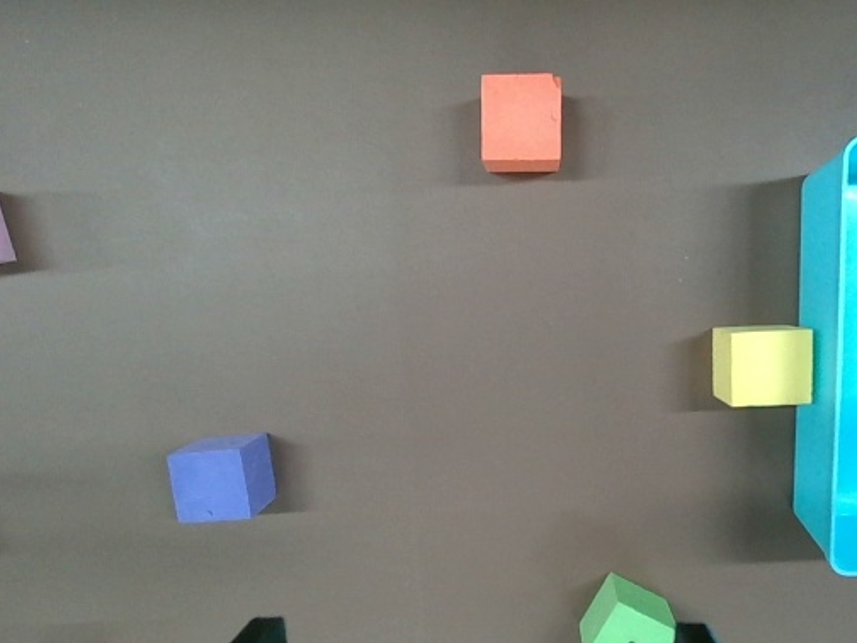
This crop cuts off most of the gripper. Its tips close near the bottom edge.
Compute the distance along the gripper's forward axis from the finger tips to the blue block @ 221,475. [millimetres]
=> In the gripper's forward direction, the gap from the tips to the blue block @ 221,475 measures 369 millimetres.
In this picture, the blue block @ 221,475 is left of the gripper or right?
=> To grasp the blue block @ 221,475, the jaws have to slide left.
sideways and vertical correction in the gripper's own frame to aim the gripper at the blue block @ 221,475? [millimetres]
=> To line the gripper up with the blue block @ 221,475 in its own frame, it should move 236 millimetres left and 47 millimetres down.
